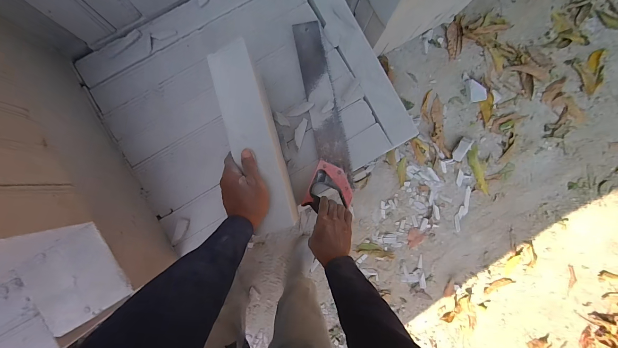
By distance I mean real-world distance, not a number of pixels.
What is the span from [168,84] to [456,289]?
144.6 cm

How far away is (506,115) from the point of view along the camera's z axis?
1.327m

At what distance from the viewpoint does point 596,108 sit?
139.4cm

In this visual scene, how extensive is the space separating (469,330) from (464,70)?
1.259 metres

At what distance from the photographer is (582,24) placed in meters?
1.473

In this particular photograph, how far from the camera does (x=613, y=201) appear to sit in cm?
133.6

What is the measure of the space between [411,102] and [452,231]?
642mm

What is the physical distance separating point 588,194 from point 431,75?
100.6 cm

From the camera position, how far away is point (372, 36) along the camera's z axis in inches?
37.94

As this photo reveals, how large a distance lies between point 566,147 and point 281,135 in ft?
4.980

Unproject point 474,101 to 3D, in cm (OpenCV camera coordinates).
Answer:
(80.1, -34.7, 129.1)

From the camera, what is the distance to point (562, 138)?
1341 mm

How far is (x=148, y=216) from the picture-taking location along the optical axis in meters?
0.623

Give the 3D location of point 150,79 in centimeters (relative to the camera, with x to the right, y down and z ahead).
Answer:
(-39.5, -23.6, 67.1)

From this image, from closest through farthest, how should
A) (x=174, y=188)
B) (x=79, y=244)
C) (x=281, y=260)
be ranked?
(x=79, y=244) < (x=174, y=188) < (x=281, y=260)

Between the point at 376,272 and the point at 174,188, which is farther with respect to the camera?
the point at 376,272

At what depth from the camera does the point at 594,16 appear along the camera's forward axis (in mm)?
1482

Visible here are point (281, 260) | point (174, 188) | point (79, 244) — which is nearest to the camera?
point (79, 244)

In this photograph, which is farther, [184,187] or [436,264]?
[436,264]

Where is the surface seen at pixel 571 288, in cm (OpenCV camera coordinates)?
(128.2, 55.9, 130.1)

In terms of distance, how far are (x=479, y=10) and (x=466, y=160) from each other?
771 millimetres

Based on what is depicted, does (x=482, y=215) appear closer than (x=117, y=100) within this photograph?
No

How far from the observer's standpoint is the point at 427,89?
4.182 ft
